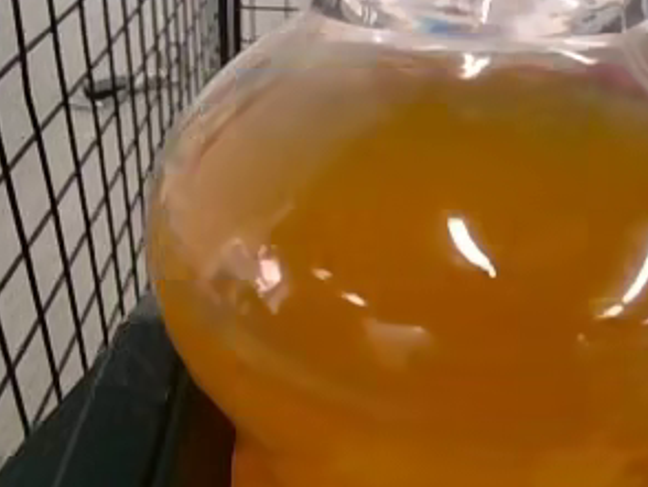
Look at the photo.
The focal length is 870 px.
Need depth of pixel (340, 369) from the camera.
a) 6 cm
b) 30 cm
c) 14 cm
a
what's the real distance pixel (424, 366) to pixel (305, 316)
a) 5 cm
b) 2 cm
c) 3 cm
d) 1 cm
d
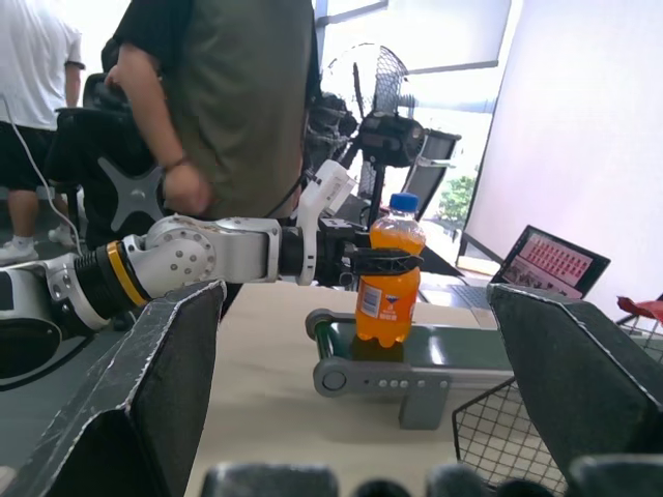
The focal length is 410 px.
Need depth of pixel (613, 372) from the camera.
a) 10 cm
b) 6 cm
b
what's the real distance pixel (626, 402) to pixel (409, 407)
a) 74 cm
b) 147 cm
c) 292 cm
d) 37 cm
d
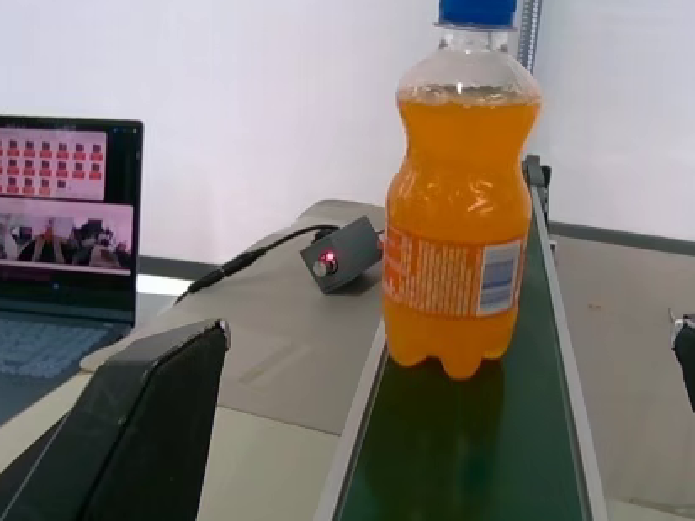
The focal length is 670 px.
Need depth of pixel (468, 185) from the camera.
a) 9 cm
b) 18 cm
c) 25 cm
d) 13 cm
c
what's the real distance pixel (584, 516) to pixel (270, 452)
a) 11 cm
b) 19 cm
b
